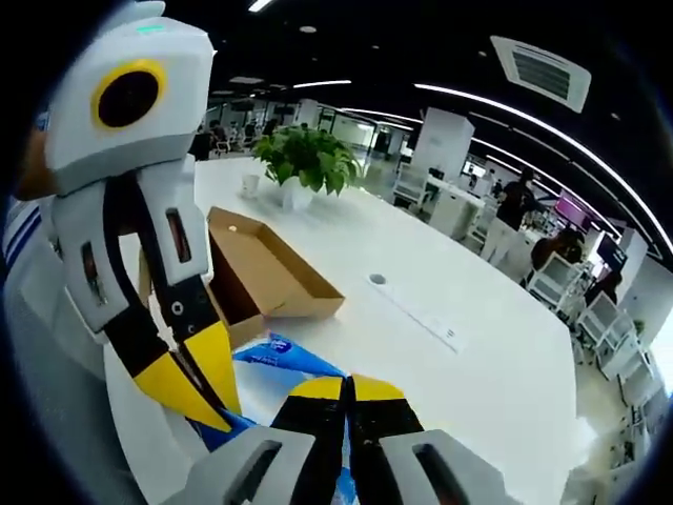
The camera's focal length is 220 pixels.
**Question:** Give the depth of the table @ <463, 317> relative to the camera. Report lengths in millimeters.
**Answer:** 485

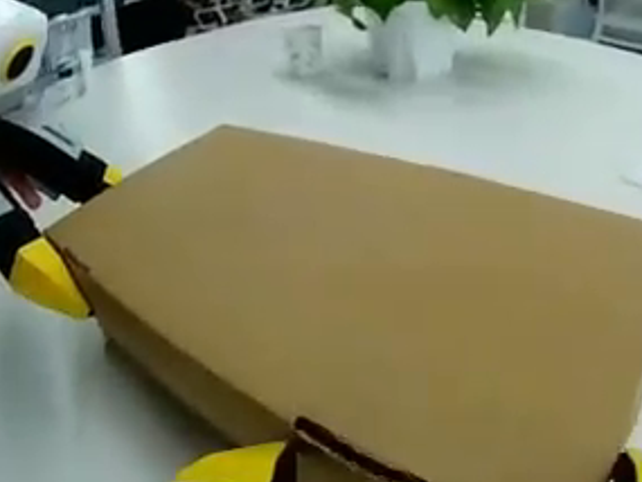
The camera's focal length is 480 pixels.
**Question:** Give the depth of point <476, 370> relative to the camera. Report lengths in millimeters.
**Answer:** 119

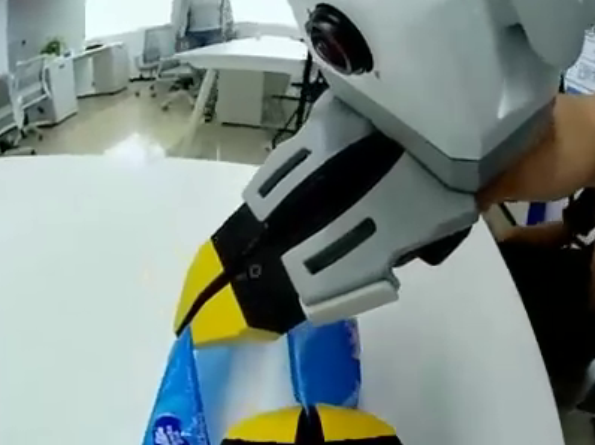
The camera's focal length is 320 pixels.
**Question:** Give the depth of point <389, 397> relative to the camera. Report lengths in millimeters.
**Answer:** 189

